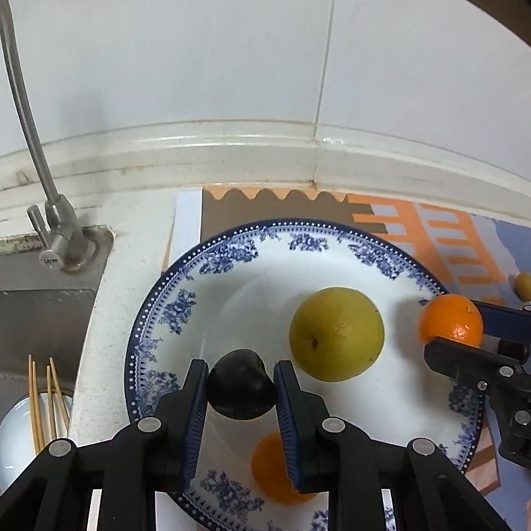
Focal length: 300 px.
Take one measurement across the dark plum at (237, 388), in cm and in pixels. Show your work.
Physical size: about 2.8 cm
Edge pixels: (222, 356), (253, 419)
Size in the image = sqrt((253 - 222)^2 + (419 - 356)^2) = 70 px
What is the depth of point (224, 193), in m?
0.253
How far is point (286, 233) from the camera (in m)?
0.215
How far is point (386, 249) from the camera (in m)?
0.207
